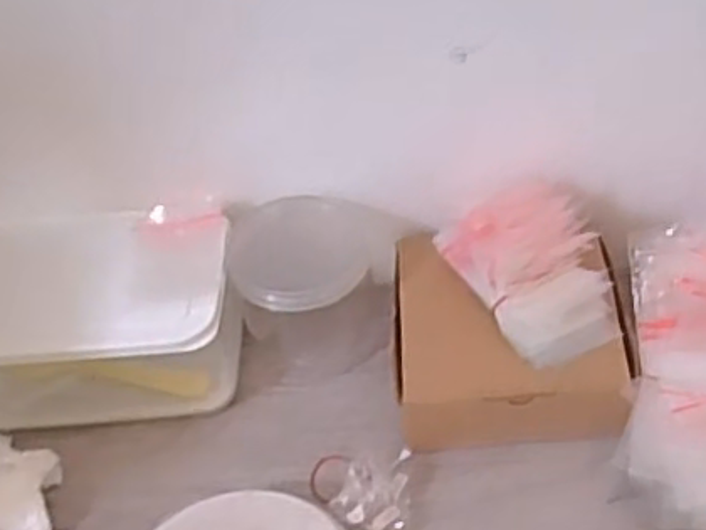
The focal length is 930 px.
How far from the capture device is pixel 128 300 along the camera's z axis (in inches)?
25.51

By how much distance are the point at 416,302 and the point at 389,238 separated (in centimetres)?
5.2

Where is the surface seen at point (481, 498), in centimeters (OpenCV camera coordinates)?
(8.6, 15.8, 61.5)

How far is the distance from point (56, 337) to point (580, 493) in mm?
353

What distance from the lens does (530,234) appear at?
2.041ft

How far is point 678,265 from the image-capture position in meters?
0.613

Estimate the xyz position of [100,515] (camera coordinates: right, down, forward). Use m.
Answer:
(-0.163, 0.166, 0.640)

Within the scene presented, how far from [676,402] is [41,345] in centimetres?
40.5

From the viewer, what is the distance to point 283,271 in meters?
0.695

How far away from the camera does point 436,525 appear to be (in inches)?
23.82

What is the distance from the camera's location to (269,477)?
2.141 feet

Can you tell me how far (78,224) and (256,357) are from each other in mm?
154

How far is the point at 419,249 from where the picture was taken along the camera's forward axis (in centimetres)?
70.0

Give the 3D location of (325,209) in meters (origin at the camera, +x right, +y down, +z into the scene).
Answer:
(-0.018, -0.041, 0.716)

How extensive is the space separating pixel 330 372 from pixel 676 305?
25.8 centimetres

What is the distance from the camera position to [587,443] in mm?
617

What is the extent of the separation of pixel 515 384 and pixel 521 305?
70 millimetres

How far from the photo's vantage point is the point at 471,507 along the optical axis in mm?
611
